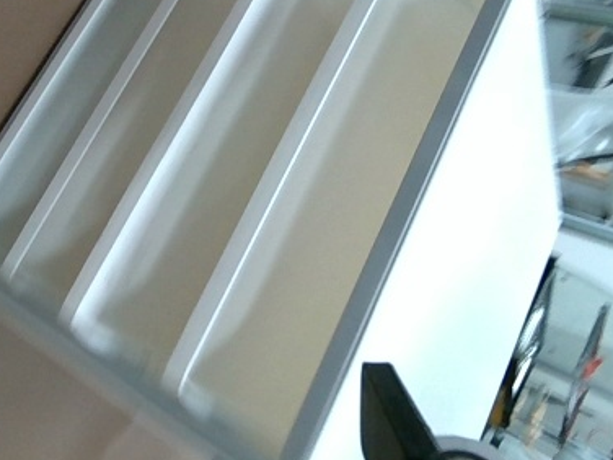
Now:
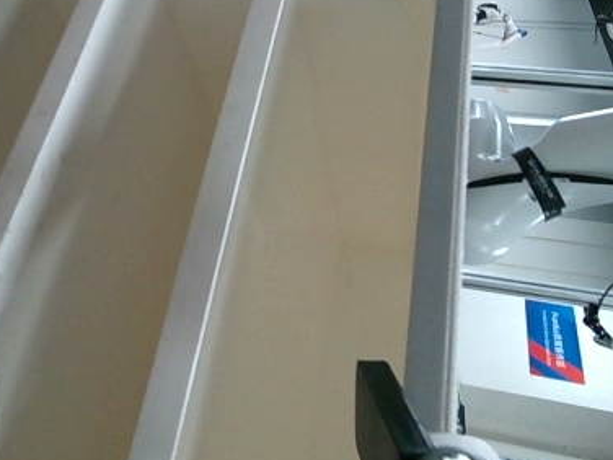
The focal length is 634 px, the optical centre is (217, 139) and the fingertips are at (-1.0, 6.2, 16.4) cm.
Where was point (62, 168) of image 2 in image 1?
[211, 111]
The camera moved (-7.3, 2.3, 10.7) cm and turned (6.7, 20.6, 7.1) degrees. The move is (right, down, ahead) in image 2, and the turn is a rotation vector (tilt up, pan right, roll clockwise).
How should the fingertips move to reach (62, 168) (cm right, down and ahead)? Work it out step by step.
Match in image 1: (211, 111)
Lens distortion: small
Corrected for the turn = (211, 111) rotated by (-6.7, -20.6, -7.1) degrees = (-27, 203)
Disparity in x = -27 - 62 = -89 px
Pixels from centre = -27 - 217 = -244 px
Depth = (focal length * move right - pixels from centre * move ahead) / disparity = (634 * (-7.3) - (-244) * 10.7) / (-89) = (-4628.2 - (-2610.8)) / (-89) = -2017.4 / (-89) = 22.7 cm
Right of the camera = (x - centre x) * depth / focal length = (62 - 217) * 22.7 / 634 = -5.5 cm
Down from the camera = (y - centre y) * depth / focal length = (168 - 139) * 22.7 / 634 = 1.0 cm
From the fingertips = (right, down, depth) - fingertips = (-5.5, 1.0, 22.7) - (-1.0, 6.2, 16.4) = (-4.5, -5.2, 6.3) cm
Between the fingers? no
